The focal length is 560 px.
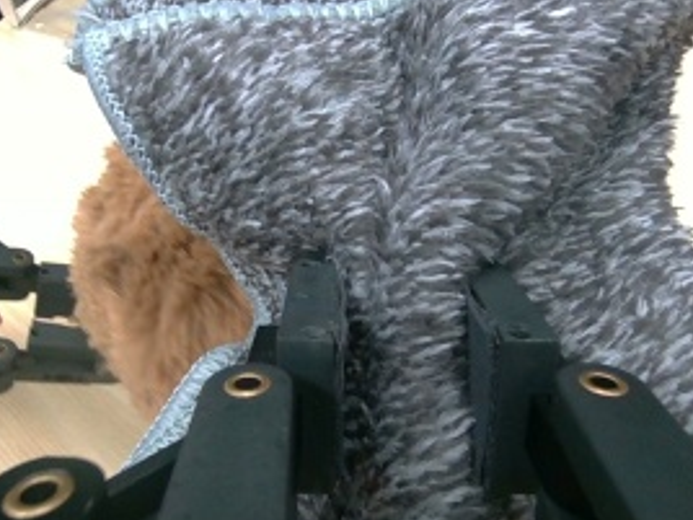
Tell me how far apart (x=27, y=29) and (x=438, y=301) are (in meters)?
0.488

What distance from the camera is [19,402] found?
0.879ft

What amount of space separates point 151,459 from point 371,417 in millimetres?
35

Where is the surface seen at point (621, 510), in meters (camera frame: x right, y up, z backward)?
(0.026, -0.024, -0.054)

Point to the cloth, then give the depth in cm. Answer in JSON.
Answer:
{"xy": [420, 117], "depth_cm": 9.7}

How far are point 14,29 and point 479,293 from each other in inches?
19.85

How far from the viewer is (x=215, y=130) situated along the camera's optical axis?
0.097 meters

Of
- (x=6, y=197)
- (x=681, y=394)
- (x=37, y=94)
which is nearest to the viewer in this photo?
(x=681, y=394)

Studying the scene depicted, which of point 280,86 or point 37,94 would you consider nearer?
point 280,86

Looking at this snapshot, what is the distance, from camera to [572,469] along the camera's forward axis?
2.68 inches

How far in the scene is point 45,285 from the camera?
0.232m

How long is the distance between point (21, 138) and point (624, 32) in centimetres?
39.0

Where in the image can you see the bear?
[151, 293]

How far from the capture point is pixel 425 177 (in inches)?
3.66

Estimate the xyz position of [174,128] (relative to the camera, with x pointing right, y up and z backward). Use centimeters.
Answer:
(-3.0, 2.3, -9.9)

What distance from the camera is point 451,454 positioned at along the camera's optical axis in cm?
8.6

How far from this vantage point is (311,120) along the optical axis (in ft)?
0.323

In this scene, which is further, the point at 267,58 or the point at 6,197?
the point at 6,197

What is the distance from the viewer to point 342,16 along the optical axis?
0.107 meters
